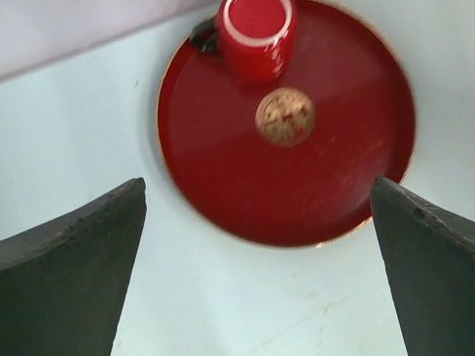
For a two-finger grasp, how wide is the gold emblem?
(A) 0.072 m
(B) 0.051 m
(A) 0.072 m
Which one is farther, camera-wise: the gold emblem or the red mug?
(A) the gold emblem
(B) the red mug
(A) the gold emblem
